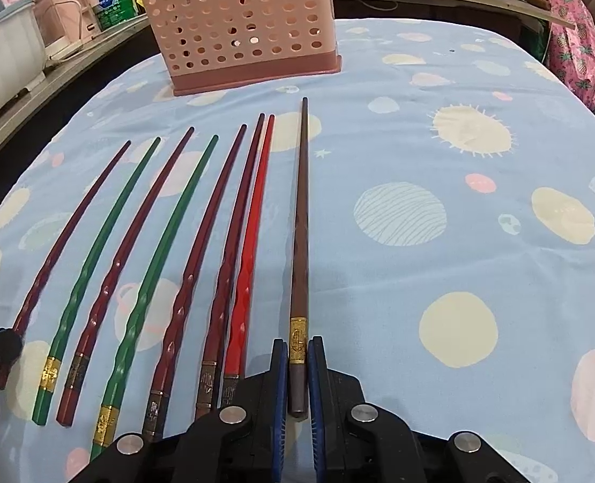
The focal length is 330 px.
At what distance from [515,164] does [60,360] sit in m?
0.301

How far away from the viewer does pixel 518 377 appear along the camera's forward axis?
104 mm

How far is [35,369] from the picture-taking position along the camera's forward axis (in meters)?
0.140

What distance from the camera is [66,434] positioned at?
11.4cm

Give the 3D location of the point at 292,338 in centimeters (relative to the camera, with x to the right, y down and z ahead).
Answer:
(-0.2, 3.9, 12.9)

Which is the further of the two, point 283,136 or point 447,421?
point 283,136

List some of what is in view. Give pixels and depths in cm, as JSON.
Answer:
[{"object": "pink basket", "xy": [238, 26], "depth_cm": 26.2}, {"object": "blue tablecloth", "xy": [511, 175], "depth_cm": 17.5}, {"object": "brown chopstick", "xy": [299, 241], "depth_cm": 16.5}]

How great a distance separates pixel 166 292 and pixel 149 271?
0.062 ft

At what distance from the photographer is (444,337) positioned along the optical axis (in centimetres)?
12.3

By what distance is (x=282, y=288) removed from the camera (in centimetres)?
15.1

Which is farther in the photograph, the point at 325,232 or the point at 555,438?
the point at 325,232

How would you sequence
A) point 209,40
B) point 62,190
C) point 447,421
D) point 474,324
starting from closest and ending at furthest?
1. point 447,421
2. point 474,324
3. point 62,190
4. point 209,40

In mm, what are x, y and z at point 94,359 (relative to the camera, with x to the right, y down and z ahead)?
(-105, 58, 140)

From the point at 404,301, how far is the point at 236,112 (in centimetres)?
21.3

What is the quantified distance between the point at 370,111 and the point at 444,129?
0.058 meters

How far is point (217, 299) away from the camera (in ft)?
0.492

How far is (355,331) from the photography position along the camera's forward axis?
0.132 metres

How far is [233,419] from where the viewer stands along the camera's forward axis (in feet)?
0.218
